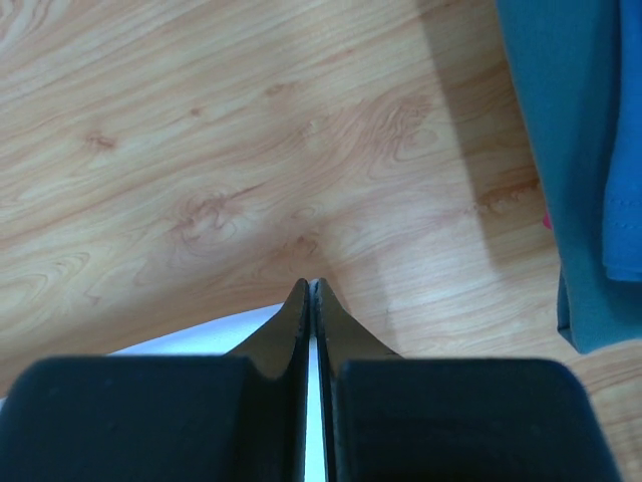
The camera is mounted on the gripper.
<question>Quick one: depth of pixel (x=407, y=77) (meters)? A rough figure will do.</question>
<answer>Around 0.20 meters.</answer>
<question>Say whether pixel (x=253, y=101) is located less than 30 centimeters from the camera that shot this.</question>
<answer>Yes.</answer>
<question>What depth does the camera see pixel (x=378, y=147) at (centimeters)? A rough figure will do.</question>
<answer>Around 20 centimeters.</answer>
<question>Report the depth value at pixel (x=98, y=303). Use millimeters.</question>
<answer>Around 233 millimeters.</answer>
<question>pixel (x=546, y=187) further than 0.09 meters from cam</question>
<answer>Yes.</answer>
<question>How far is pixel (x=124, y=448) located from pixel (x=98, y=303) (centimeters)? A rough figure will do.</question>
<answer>Around 24 centimeters.</answer>
